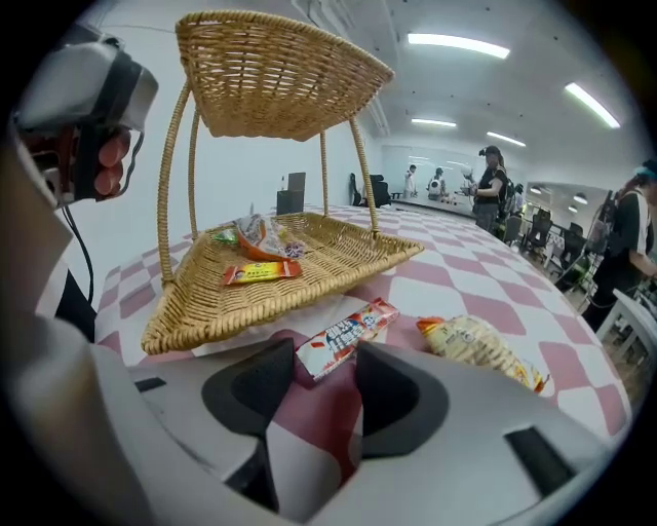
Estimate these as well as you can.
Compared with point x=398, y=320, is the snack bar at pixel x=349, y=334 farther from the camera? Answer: no
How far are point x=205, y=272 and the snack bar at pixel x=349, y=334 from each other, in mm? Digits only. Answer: 162
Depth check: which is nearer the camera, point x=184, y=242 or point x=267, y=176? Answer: point x=184, y=242
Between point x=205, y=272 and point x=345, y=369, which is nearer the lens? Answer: point x=345, y=369
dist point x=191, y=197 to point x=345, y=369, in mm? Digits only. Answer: 240
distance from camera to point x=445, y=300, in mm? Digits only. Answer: 149
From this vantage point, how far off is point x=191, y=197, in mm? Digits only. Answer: 144
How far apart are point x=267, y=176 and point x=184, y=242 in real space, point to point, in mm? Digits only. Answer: 1233
